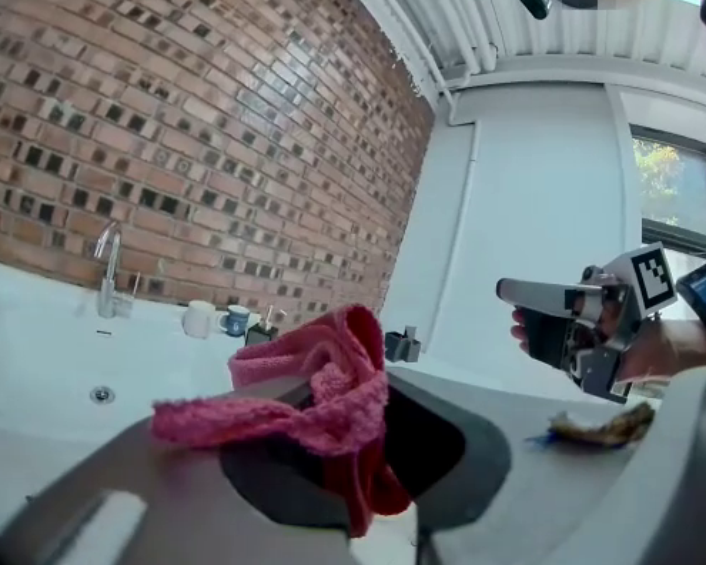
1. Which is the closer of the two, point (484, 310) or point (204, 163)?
Point (204, 163)
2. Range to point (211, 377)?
46.9 cm
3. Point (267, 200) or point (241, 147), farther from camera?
Point (267, 200)
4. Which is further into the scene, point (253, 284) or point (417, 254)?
Point (417, 254)
